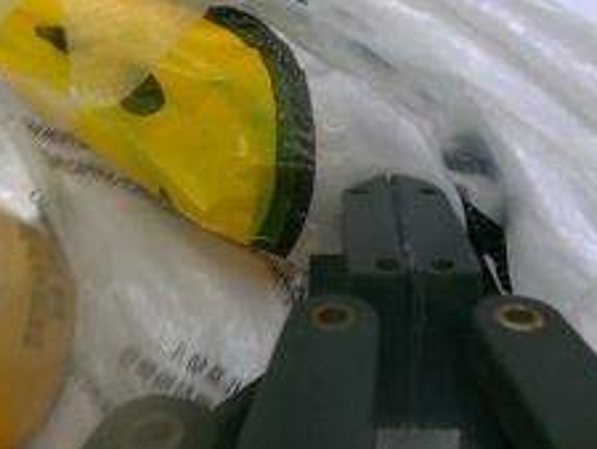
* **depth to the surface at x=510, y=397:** 0.061 m
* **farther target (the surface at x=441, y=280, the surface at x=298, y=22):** the surface at x=298, y=22
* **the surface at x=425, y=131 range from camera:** 0.132 m
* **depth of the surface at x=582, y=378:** 0.060 m
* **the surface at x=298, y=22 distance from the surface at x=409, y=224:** 0.068 m
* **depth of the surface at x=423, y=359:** 0.082 m
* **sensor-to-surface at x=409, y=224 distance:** 0.092 m
